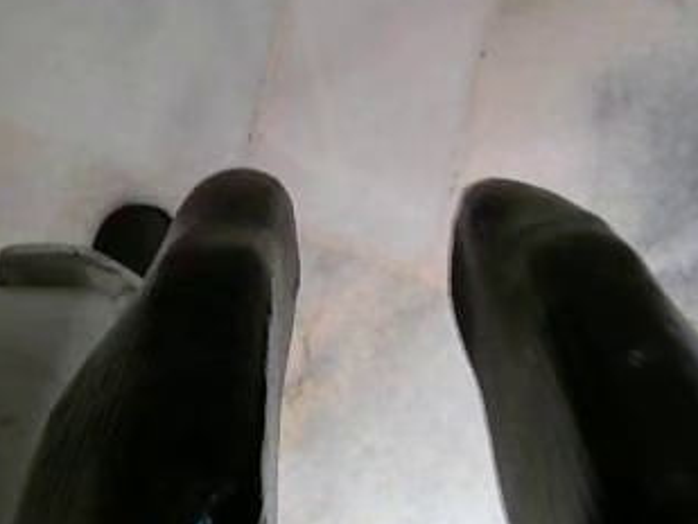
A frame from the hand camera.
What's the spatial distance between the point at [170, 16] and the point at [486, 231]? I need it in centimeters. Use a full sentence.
The direct distance between the point at [170, 16] and the point at [486, 231] works out to 58.5 cm.

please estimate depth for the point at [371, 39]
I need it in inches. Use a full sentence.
From where the picture was taken, the point at [371, 39] is about 25.5 in away.

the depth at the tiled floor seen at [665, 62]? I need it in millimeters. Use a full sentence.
The depth of the tiled floor seen at [665, 62] is 673 mm.

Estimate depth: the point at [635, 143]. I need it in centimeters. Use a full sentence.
The estimated depth of the point at [635, 143] from the camera is 67.4 cm.

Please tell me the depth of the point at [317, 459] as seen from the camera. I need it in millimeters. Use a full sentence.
The distance between the lens and the point at [317, 459] is 663 mm.

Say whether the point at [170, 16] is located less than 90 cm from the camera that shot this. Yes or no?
Yes.

